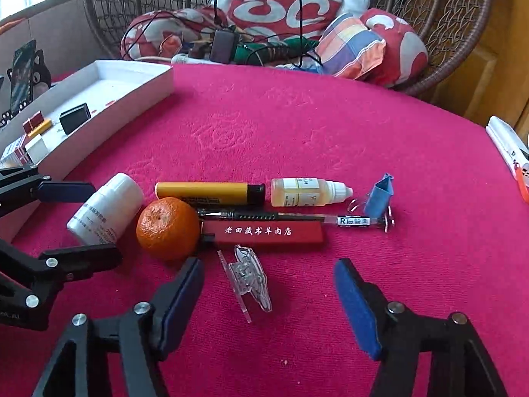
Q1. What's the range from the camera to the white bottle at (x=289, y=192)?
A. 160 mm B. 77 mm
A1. A.

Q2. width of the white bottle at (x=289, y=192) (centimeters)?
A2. 1.9 cm

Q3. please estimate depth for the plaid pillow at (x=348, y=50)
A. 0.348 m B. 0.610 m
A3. A.

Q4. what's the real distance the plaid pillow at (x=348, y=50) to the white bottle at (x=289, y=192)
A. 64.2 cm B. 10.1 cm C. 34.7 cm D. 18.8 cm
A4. C.

